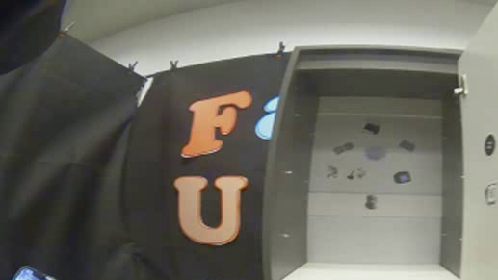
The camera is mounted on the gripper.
Has the spot at (224, 212) got more than 20 inches of space between it and the camera? Answer yes or no.
Yes
Need depth of the spot at (341, 65) from the camera. Report lengths in inches.
26.3 inches
how far away is the spot at (199, 163) from the camera in this shot
Report lengths in inches.
46.9 inches
Find the depth of the spot at (303, 59). Report lengths in inches.
27.8 inches
Find the depth of the spot at (157, 78). Report lengths in inches.
57.4 inches
what depth is the spot at (346, 72) at
Report lengths in inches.
26.9 inches
The spot at (304, 108) — depth, in inches?
30.1 inches
What is the direct line distance between the spot at (199, 163) and the spot at (303, 59), in inches?
25.3 inches
